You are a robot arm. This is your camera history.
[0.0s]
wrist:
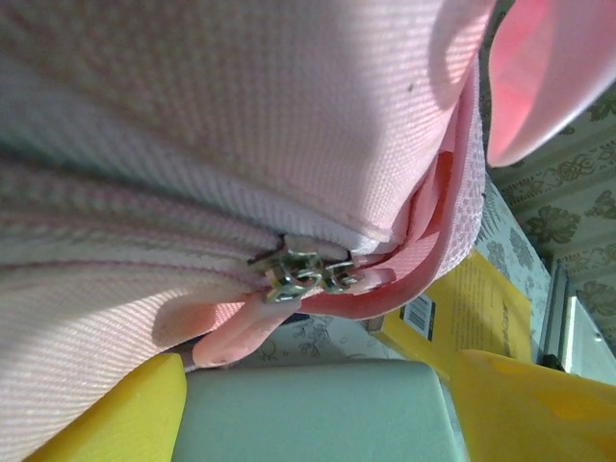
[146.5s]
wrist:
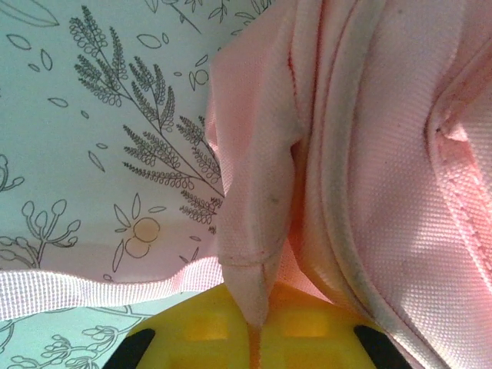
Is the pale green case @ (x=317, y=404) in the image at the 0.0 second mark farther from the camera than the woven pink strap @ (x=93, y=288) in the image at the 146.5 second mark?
Yes
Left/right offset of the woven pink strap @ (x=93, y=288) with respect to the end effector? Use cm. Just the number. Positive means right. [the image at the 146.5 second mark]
-6.3
